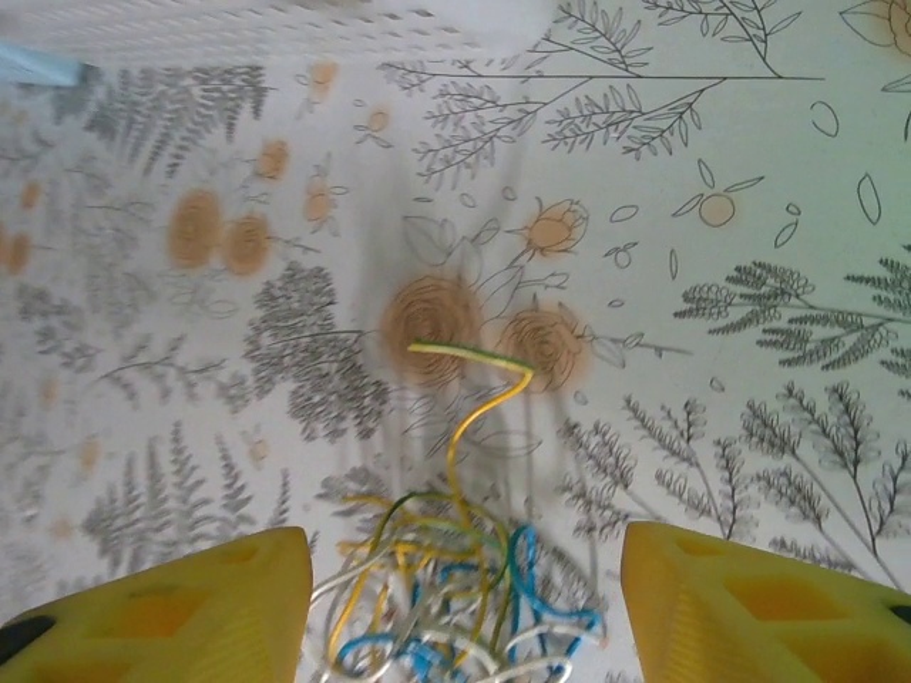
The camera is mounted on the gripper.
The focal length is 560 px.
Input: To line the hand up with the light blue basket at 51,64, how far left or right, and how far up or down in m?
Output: 0.239 metres to the left and 0.082 metres up
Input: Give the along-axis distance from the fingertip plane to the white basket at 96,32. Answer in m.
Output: Approximately 0.180 metres
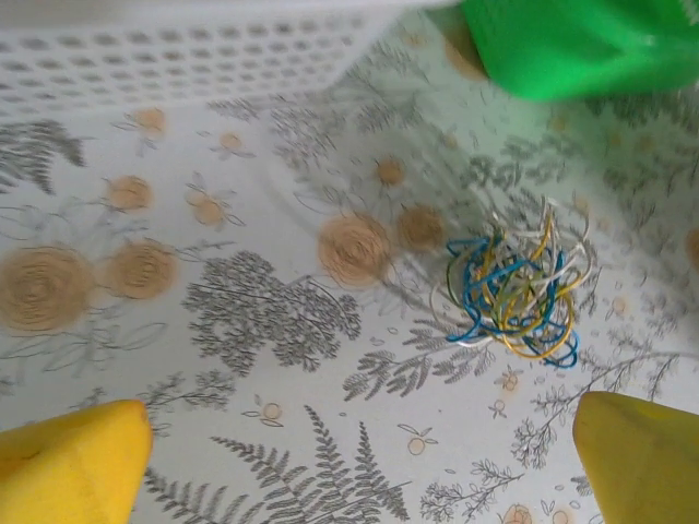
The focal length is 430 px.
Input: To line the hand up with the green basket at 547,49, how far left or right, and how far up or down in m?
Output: 0.105 metres to the right and 0.076 metres up
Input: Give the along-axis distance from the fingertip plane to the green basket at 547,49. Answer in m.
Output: Approximately 0.192 metres
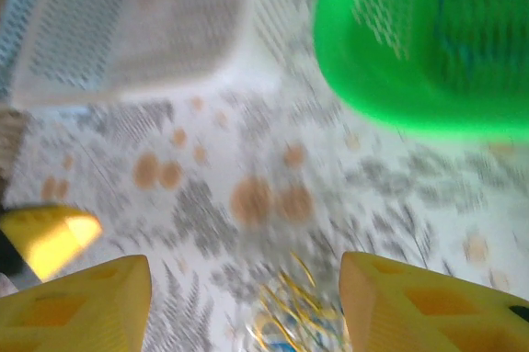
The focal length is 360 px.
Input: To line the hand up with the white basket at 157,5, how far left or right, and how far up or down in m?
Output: 0.104 metres to the left and 0.028 metres up
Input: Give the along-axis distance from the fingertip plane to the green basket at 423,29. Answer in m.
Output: Approximately 0.177 metres
